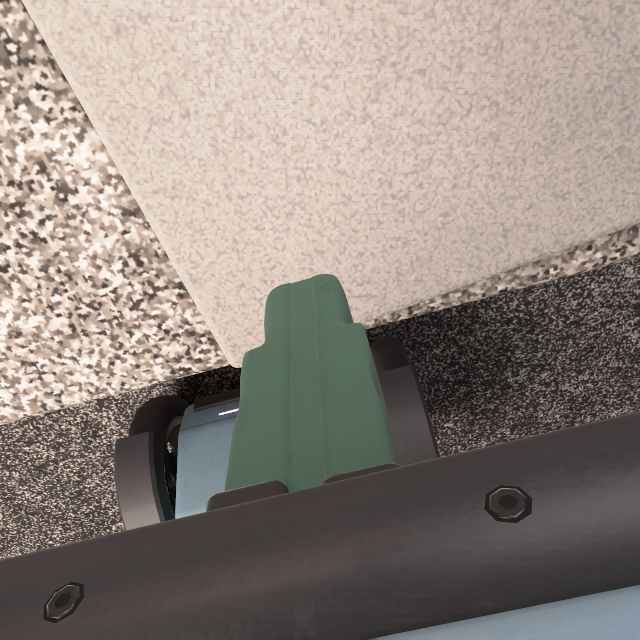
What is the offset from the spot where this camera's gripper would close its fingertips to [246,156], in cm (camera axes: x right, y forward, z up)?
(-3.1, 9.8, 7.2)

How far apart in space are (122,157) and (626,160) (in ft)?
0.770

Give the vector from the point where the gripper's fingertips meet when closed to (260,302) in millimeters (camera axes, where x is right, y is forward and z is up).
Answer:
(-29, 134, 6)

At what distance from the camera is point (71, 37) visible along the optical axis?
224 millimetres

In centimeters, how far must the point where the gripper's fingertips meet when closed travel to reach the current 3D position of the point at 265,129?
12.6

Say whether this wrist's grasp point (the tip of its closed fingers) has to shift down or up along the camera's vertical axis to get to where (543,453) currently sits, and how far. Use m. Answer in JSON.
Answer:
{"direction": "down", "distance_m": 0.018}

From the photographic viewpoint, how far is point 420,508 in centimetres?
6.0

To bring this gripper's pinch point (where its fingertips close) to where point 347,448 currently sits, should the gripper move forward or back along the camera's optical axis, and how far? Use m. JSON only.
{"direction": "back", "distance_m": 0.065}

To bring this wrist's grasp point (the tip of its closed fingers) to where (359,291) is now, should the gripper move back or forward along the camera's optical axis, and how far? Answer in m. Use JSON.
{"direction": "forward", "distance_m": 0.134}

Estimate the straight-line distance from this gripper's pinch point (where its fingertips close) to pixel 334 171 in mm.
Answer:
123

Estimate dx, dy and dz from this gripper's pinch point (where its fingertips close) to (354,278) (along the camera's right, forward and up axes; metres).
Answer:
(0.020, 0.130, 0.019)

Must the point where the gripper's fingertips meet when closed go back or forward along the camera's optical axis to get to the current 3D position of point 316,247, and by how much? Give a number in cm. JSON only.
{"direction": "forward", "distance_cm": 12.1}

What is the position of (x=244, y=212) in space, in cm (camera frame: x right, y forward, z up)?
(-3.6, 26.3, 5.1)

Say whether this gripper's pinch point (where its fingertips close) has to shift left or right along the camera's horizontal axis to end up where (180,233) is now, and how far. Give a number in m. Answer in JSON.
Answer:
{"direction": "left", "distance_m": 0.065}

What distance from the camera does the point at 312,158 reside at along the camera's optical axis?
0.252 m

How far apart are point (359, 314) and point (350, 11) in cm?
14.1

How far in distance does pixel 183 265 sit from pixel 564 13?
0.203 m

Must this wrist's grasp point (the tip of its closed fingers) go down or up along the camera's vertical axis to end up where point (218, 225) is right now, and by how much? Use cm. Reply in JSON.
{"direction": "up", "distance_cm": 4.3}

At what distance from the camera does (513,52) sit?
235mm

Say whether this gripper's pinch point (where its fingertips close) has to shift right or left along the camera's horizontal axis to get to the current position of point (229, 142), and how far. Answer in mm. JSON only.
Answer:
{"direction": "left", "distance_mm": 38}
